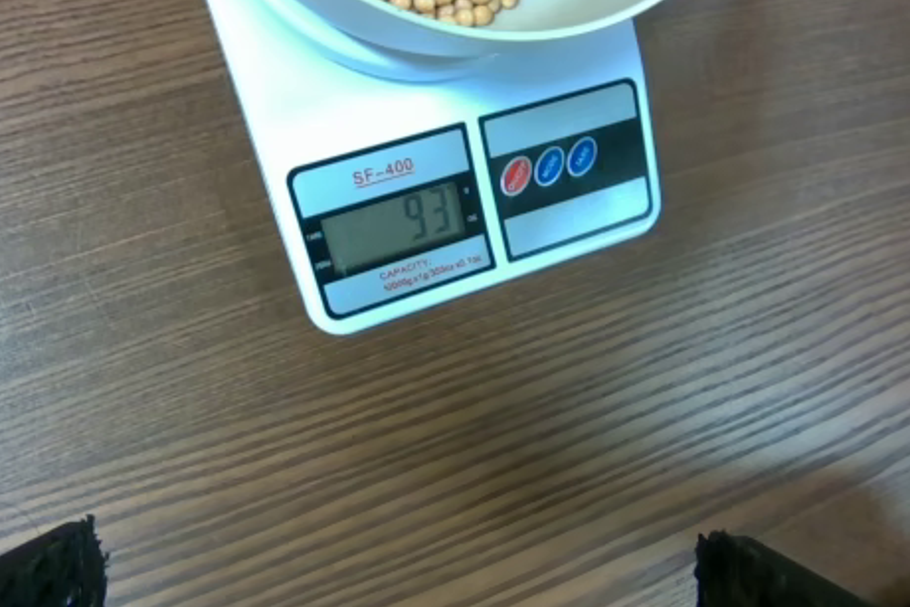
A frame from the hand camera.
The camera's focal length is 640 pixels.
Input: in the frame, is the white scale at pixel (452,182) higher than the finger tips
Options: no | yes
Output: yes
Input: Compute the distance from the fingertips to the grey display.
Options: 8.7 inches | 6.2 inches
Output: 6.2 inches
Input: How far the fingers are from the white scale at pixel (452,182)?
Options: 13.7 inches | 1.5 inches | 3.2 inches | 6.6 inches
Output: 6.6 inches
